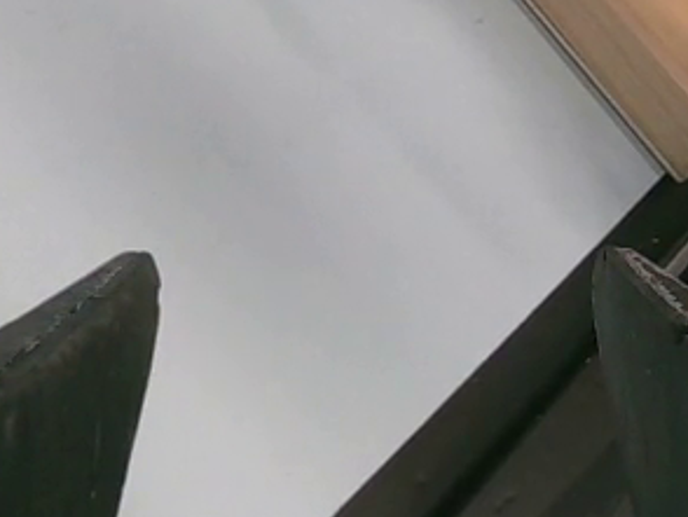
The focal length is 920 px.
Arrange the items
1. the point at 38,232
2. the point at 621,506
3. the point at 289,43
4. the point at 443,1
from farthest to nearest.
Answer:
the point at 443,1, the point at 289,43, the point at 621,506, the point at 38,232

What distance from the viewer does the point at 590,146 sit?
0.621 metres

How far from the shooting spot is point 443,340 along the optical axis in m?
0.512

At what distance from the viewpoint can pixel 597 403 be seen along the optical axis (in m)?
0.526

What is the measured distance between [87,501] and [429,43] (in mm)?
519

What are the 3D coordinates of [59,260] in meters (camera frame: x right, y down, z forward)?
(-0.135, 0.000, 0.444)

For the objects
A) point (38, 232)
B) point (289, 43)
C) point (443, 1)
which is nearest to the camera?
point (38, 232)

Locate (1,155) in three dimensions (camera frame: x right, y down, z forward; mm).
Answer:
(-168, -51, 453)

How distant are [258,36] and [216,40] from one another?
0.027m

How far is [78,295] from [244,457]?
331mm

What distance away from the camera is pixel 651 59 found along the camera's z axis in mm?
606

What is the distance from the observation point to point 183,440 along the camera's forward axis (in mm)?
435

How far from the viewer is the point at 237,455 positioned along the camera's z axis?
441 mm

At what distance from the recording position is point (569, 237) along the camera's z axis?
58.0 centimetres

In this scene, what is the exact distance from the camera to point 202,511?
42.6 centimetres

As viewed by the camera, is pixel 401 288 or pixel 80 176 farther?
pixel 401 288

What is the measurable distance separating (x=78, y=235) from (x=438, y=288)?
19.9 cm

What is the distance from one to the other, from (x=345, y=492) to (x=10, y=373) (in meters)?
0.374

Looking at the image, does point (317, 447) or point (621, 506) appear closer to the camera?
point (317, 447)

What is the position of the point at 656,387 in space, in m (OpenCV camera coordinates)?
(0.041, 0.017, 0.119)

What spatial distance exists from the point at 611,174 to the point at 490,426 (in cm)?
21.6

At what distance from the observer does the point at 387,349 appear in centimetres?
49.5

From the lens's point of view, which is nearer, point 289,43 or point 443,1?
point 289,43
